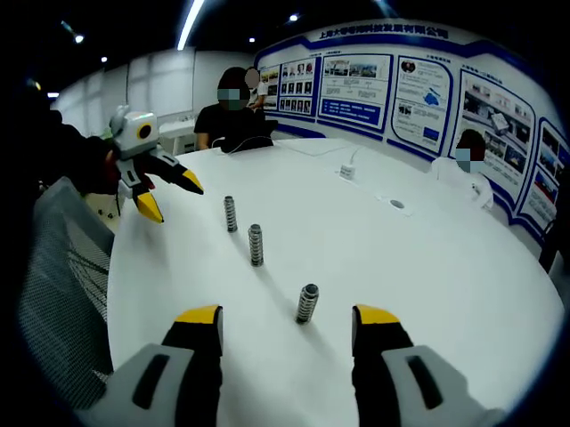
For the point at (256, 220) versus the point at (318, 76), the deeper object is the point at (318, 76).
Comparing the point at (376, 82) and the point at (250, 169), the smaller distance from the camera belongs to the point at (250, 169).
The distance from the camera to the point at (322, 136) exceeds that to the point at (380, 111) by 0.91 m.
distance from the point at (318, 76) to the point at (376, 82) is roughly 1.04 m
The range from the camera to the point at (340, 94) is 2.08 m.
